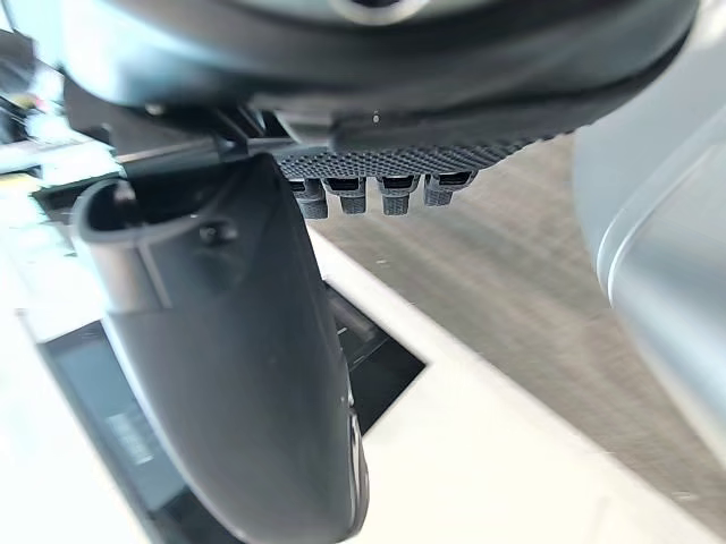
[INFO] farther of the point at (x=99, y=187) and the point at (x=660, y=184): the point at (x=660, y=184)
[INFO] distance camera to the point at (x=268, y=33): 4.0cm
[INFO] the point at (x=421, y=257) depth value: 91.3cm
[INFO] the point at (x=681, y=349) camera distance: 17.4cm
[INFO] greater camera distance (the point at (x=76, y=372), the point at (x=125, y=494)): the point at (x=76, y=372)
[INFO] dist the point at (x=76, y=372) to the point at (x=421, y=257): 78.1cm
[INFO] Euclidean the point at (x=125, y=494)–the point at (x=99, y=187): 69.7cm
